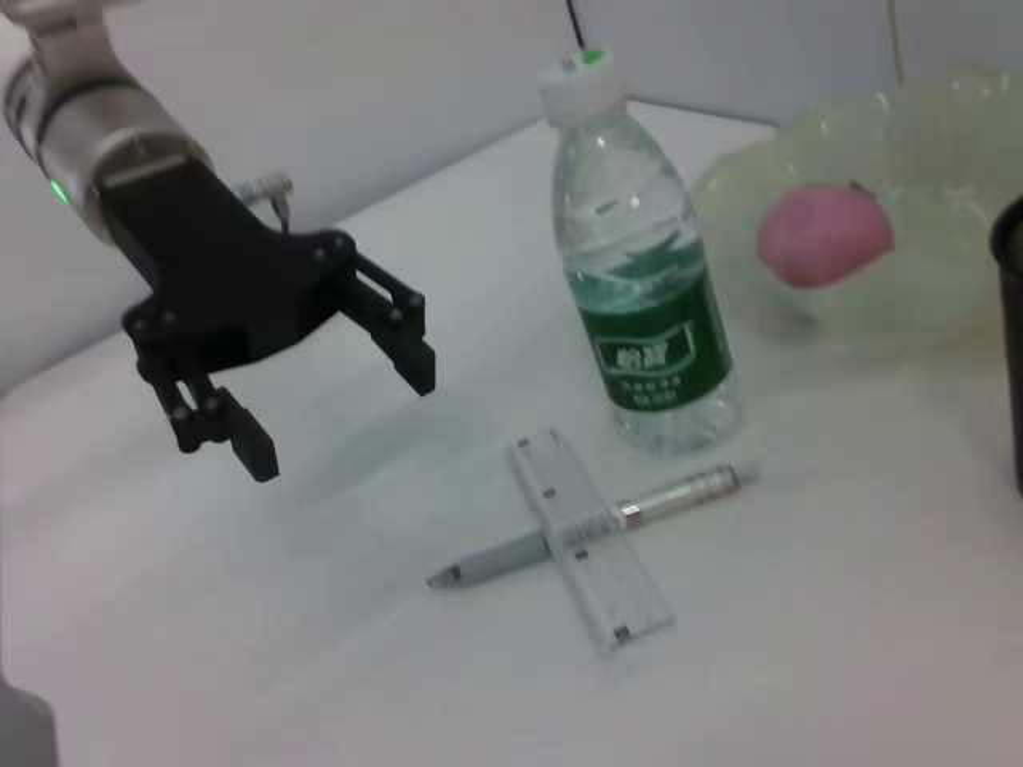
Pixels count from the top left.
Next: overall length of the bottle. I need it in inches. 7.0 inches
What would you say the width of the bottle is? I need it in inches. 2.2 inches
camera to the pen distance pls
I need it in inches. 16.3 inches
